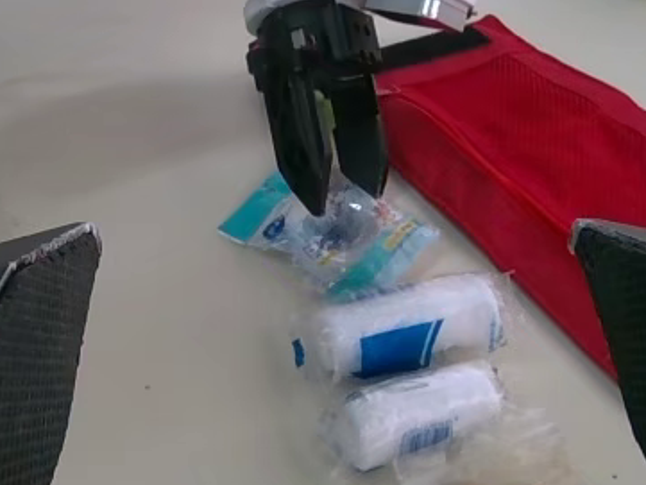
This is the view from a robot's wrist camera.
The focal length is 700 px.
Query: The point at (18, 442) — depth?
[1] 1.5 inches
[2] 2.8 inches
Result: [2] 2.8 inches
Query: Can you see whether the point at (407, 97) or the point at (296, 353) is farther from the camera?
[1] the point at (296, 353)
[2] the point at (407, 97)
Result: [2] the point at (407, 97)
Query: Tell me how far into the scene the point at (571, 59) sits, measured from the camera.
[1] 13.9 inches
[2] 21.2 inches
Result: [2] 21.2 inches
Query: How far does the camera sit from the point at (355, 310)?
[1] 18.6 inches
[2] 11.9 inches
Result: [2] 11.9 inches
Query: I'd like the distance from the camera to the point at (251, 326).
[1] 13.0 inches
[2] 25.1 inches
[3] 6.7 inches
[4] 48.6 inches
Result: [1] 13.0 inches
Query: what is distance between the point at (355, 310) and the point at (407, 97)
[1] 2.7 inches
[2] 4.4 inches
[3] 11.9 inches
[4] 7.3 inches
Result: [4] 7.3 inches
Query: Compute the depth of the point at (289, 396) in camera coordinates.
[1] 12.0 inches
[2] 8.1 inches
Result: [1] 12.0 inches
